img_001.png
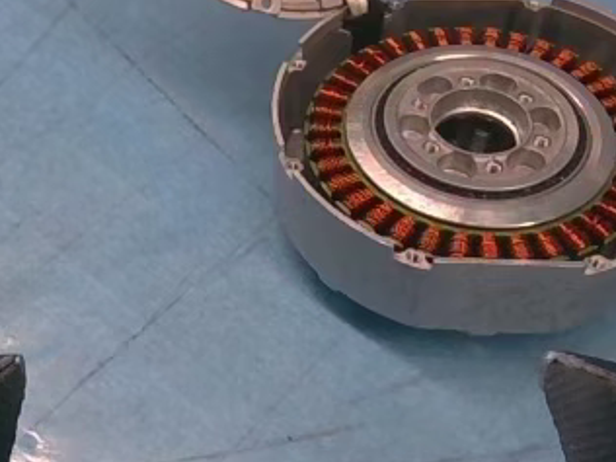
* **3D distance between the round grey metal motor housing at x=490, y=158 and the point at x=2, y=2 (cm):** 17.2
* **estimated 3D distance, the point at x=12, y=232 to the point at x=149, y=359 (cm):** 5.4
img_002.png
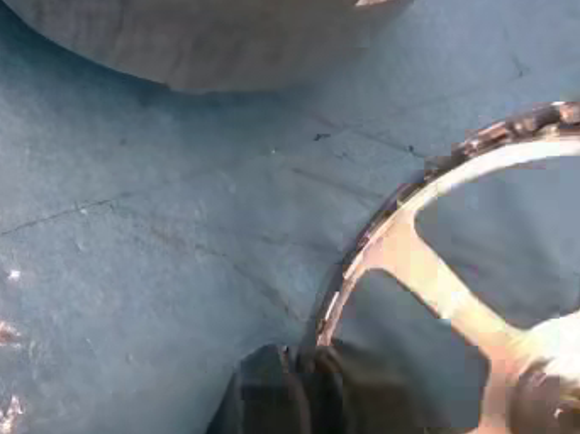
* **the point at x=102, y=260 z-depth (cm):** 10.1
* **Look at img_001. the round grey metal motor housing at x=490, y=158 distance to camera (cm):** 17.8
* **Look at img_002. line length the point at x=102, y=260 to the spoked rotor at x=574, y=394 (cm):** 7.2
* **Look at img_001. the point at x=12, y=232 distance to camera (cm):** 19.5
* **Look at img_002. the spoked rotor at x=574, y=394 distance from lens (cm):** 9.7
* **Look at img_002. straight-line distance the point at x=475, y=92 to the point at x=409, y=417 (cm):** 8.9
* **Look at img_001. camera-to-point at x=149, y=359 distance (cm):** 17.5
